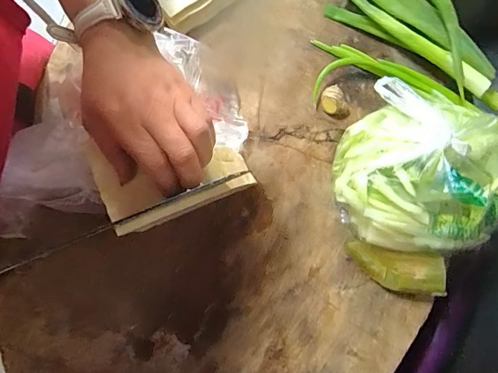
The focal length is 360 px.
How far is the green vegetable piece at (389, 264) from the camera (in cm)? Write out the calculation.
Opposite edges: (347, 254), (446, 273)
Physical size ≈ 8.8 cm
Size in the image = sqrt((446 - 347)^2 + (273 - 254)^2) = 101 px
Depth = focal length * physical size / size in the image = 360 * 8.8 / 101 = 31.4 cm
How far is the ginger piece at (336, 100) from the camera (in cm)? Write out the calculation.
Opposite edges: (335, 84), (335, 118)
Physical size ≈ 3.5 cm
Size in the image = 118 - 84 = 34 px
Depth = focal length * physical size / size in the image = 360 * 3.5 / 34 = 37.1 cm
